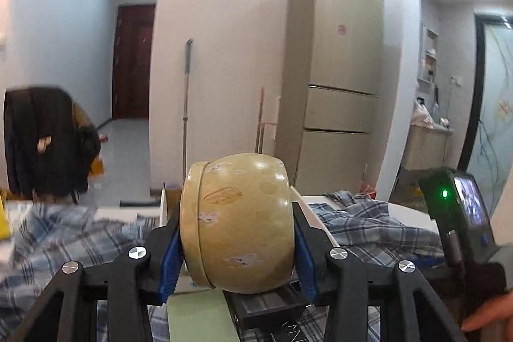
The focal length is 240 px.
To grasp the round yellow tin at pixel (236, 225), what opening width is needed? 4.5 centimetres
Which sits further from the lens, the black case at pixel (268, 310) or the round yellow tin at pixel (236, 225)? the black case
